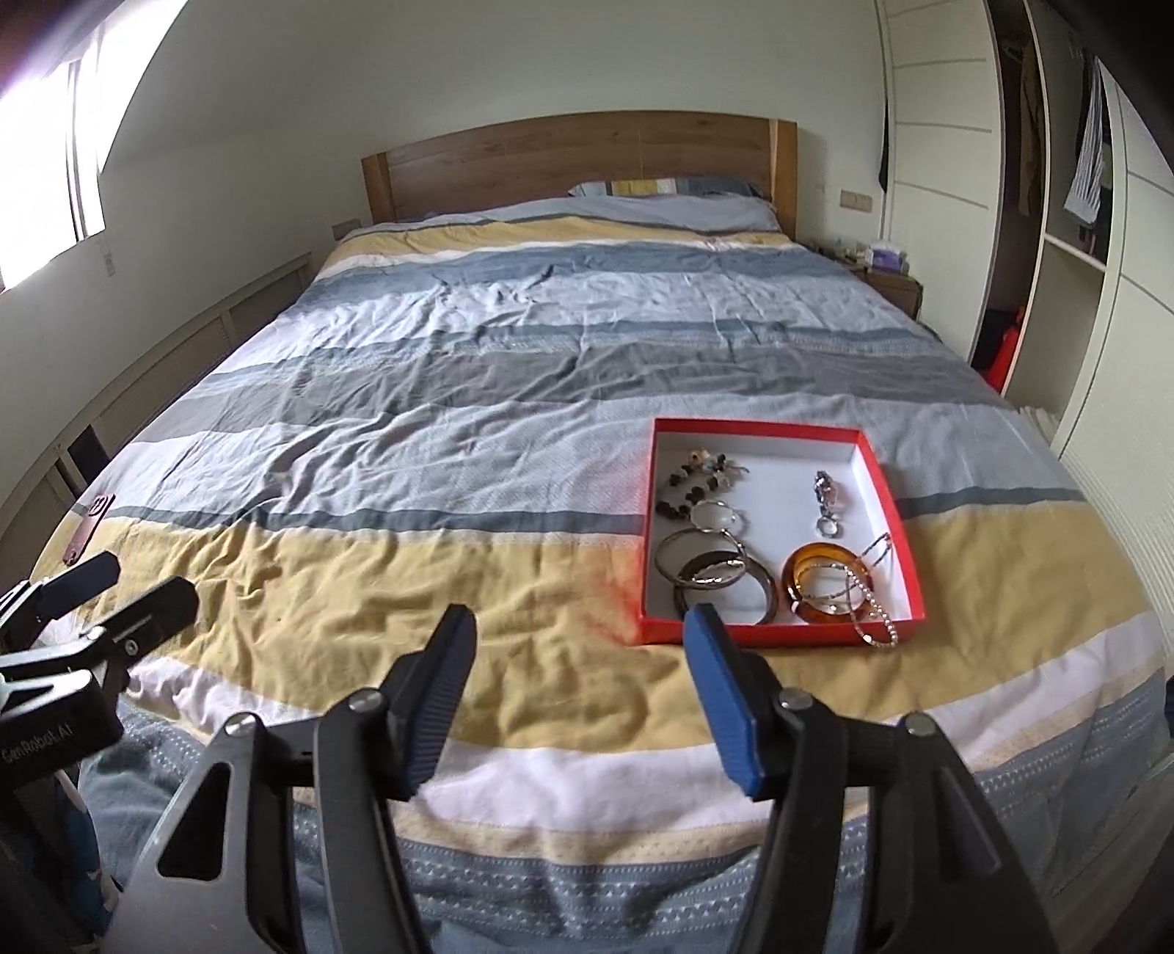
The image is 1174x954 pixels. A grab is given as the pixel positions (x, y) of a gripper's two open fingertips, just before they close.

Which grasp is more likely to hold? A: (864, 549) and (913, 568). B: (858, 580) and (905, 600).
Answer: A

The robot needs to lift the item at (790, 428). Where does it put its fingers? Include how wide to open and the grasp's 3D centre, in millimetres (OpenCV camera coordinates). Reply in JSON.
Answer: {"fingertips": [[787, 611], [789, 674]], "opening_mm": 49, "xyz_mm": [135, 96, 260]}

